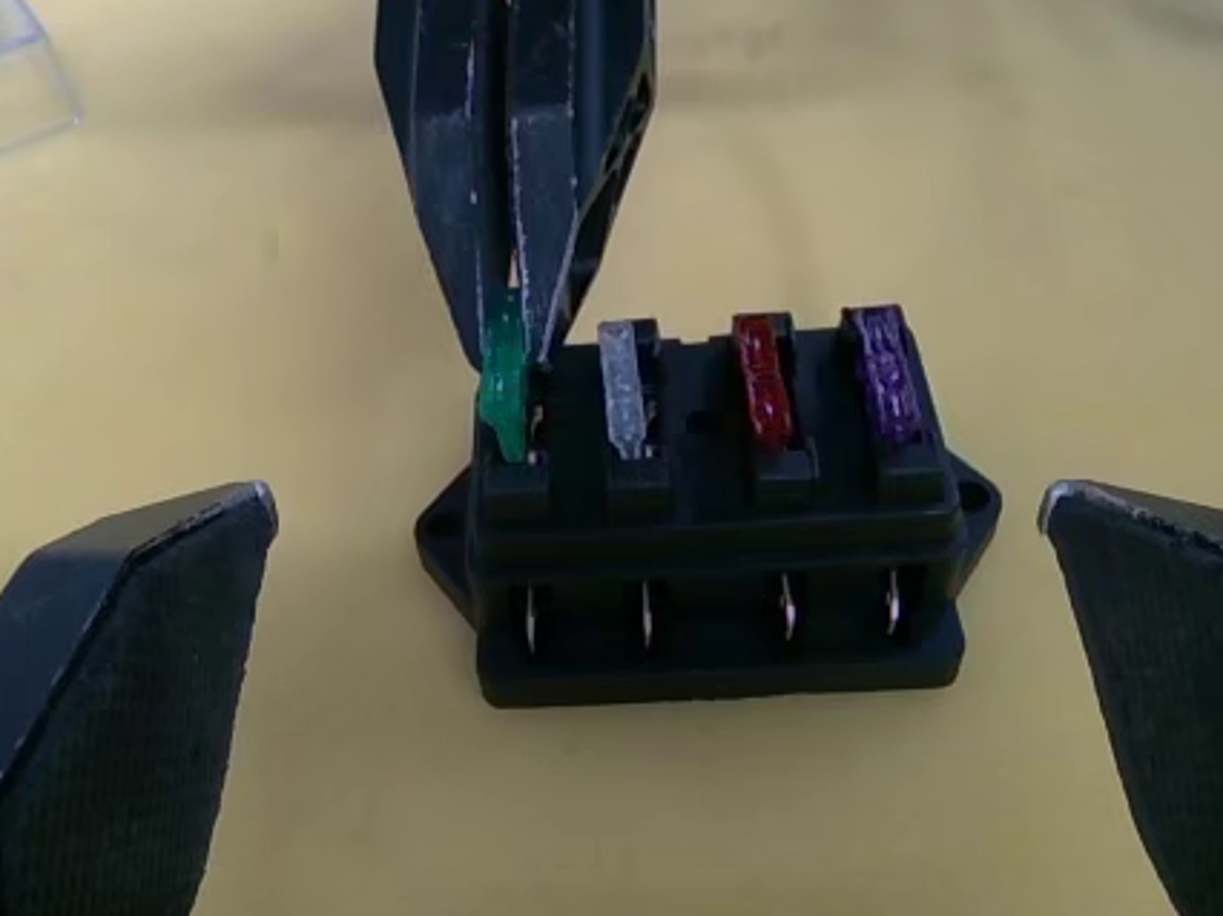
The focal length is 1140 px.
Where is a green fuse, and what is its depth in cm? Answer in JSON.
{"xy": [506, 340], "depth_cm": 13.7}
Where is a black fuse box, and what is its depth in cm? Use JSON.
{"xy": [722, 564], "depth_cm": 13.9}
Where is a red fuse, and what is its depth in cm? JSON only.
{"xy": [756, 334], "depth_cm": 14.4}
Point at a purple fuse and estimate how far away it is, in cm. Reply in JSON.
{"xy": [882, 334], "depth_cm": 14.8}
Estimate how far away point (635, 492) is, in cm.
13.6
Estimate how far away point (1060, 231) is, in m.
0.203
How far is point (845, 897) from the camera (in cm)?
13.2
